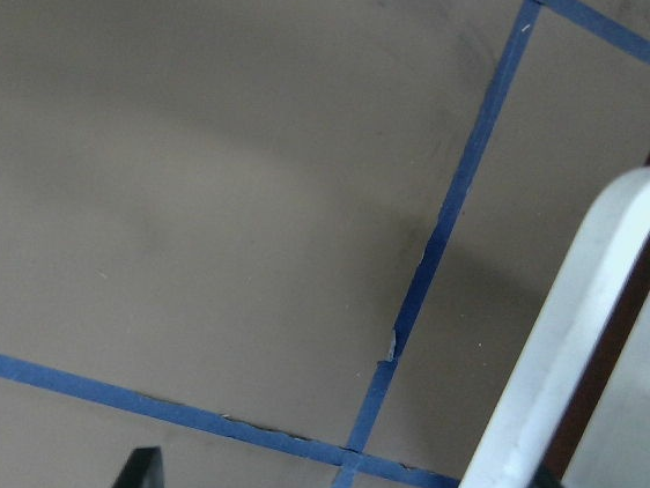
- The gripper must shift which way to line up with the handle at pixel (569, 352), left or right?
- That's right.
